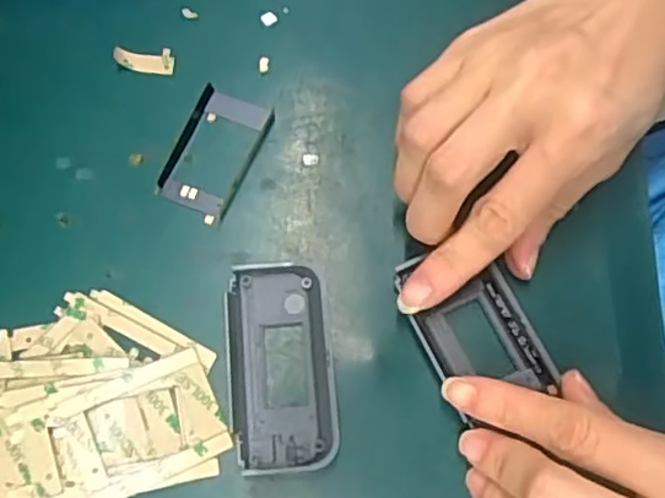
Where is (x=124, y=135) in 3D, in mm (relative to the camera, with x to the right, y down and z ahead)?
(-87, -48, 298)

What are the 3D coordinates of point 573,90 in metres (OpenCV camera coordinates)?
(0.080, -0.053, 0.240)

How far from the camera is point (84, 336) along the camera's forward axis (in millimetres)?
267

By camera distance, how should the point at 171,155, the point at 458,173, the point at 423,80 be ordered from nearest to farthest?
the point at 458,173 < the point at 423,80 < the point at 171,155

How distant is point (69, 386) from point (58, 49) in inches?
5.89

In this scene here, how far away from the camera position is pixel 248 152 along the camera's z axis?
296 millimetres

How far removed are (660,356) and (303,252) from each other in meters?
0.14

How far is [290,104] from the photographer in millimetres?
304

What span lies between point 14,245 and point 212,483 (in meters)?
0.12

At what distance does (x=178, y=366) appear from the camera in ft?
0.87

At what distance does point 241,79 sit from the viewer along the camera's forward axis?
1.006ft

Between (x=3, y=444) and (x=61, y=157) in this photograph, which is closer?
(x=3, y=444)

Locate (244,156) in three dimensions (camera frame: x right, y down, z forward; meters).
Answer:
(-0.036, -0.038, 0.296)

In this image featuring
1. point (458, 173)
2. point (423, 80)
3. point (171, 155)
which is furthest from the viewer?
point (171, 155)

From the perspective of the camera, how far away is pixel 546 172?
0.24 m

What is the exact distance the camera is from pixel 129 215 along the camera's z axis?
286 mm

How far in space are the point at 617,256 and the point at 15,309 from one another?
236mm

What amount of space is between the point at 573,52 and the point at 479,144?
47mm

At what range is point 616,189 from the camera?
0.29 meters

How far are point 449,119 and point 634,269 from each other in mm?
100

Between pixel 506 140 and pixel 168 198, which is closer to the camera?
pixel 506 140

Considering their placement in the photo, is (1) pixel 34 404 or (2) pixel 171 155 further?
(2) pixel 171 155

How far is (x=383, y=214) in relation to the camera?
294mm
